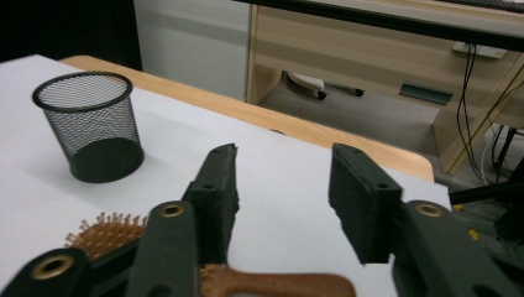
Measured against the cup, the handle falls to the right in the image.
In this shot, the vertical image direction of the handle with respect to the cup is down.
